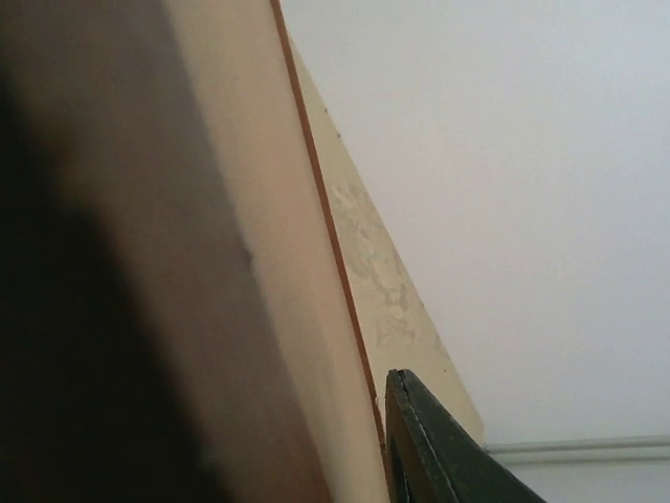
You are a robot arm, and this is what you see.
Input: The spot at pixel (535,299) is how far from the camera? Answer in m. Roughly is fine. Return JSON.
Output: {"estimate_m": 0.60}
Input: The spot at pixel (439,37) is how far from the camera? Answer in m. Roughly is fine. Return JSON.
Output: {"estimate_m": 0.50}
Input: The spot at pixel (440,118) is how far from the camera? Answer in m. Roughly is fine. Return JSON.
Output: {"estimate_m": 0.54}
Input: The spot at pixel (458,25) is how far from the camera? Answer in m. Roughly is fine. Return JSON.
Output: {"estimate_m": 0.48}
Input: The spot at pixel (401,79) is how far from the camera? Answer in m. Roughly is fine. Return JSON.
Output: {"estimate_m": 0.53}
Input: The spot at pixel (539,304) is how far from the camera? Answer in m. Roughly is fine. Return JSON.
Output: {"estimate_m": 0.61}
